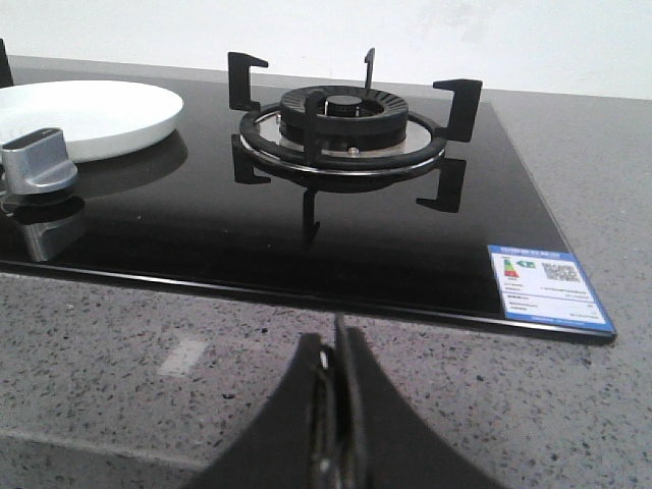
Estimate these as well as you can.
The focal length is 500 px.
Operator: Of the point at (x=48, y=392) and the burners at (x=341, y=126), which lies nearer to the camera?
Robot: point at (x=48, y=392)
